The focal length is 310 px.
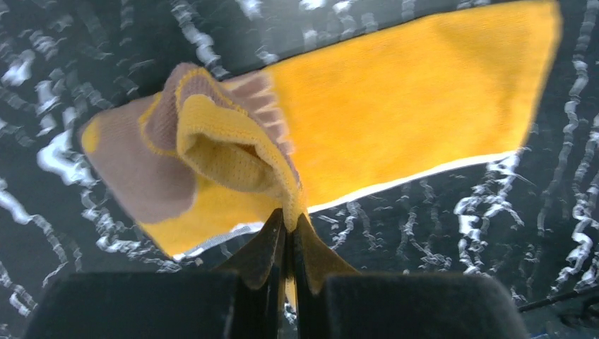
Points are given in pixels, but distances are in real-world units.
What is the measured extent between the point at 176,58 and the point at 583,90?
1.076 ft

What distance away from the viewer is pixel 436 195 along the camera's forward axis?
0.939ft

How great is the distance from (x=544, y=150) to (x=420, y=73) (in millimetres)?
164

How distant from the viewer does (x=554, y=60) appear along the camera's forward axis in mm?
239

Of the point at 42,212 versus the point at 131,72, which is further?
the point at 42,212

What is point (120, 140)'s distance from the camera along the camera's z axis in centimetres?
18.8

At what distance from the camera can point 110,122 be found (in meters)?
0.194

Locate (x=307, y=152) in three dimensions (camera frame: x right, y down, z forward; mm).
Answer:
(10, -15, 233)

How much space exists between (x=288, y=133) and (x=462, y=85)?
0.444ft

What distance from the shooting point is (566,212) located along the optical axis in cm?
32.9

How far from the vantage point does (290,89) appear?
8.33 inches

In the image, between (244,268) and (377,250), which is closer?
(244,268)

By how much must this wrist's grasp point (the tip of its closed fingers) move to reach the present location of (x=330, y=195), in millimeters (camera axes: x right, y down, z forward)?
(32, 0, 107)

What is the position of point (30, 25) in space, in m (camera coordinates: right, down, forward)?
(-0.152, -0.085, 0.174)

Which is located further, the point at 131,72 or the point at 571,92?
the point at 571,92

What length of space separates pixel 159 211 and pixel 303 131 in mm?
116

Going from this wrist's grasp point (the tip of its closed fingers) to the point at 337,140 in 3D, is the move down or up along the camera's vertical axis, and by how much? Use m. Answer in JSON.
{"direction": "up", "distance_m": 0.043}

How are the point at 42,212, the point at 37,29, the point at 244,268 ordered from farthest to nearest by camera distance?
1. the point at 42,212
2. the point at 37,29
3. the point at 244,268

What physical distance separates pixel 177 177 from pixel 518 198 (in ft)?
1.056

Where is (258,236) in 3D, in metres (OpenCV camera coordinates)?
(-0.012, 0.021, 0.102)

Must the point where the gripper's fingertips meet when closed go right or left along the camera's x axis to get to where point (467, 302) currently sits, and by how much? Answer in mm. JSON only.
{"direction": "right", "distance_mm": 20}

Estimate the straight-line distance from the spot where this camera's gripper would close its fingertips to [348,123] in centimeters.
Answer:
10.4

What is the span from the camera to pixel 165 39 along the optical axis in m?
0.189

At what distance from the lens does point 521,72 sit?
0.228m

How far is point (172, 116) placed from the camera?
17.1 cm

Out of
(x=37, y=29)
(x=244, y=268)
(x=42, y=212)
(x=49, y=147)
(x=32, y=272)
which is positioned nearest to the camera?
(x=244, y=268)

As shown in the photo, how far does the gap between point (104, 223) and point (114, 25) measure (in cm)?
15.0
